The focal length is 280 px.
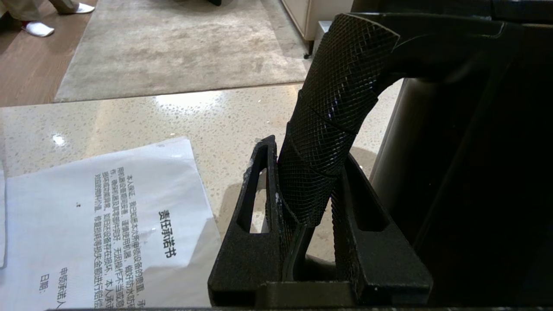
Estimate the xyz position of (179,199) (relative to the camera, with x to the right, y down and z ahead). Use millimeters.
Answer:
(-92, 37, 263)

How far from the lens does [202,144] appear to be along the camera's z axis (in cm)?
30.8

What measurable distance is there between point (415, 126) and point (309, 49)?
1972 mm

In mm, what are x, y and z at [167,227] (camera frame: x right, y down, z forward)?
(-97, 60, 245)

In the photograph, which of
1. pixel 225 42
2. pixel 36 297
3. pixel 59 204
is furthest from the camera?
pixel 225 42

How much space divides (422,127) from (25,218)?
31.6 cm

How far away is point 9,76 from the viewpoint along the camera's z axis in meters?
1.58

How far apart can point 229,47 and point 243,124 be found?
72.03 inches

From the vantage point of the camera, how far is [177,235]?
9.53 inches

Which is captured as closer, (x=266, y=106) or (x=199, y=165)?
(x=199, y=165)

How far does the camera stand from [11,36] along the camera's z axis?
181.9cm

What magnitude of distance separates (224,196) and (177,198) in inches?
1.74

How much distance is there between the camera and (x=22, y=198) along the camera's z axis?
0.835 feet

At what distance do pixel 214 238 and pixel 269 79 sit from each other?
165.0 cm

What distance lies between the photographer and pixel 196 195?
0.876ft

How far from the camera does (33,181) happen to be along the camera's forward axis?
265 millimetres

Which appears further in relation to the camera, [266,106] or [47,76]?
[47,76]

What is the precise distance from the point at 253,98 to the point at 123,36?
6.744ft

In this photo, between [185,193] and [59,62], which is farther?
[59,62]

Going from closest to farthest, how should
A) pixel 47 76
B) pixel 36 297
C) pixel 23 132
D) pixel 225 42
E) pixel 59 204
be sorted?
1. pixel 36 297
2. pixel 59 204
3. pixel 23 132
4. pixel 47 76
5. pixel 225 42

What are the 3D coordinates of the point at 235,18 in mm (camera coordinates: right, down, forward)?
(-342, -1139, 2237)

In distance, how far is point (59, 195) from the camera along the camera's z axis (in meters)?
0.26

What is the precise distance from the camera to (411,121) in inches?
4.45
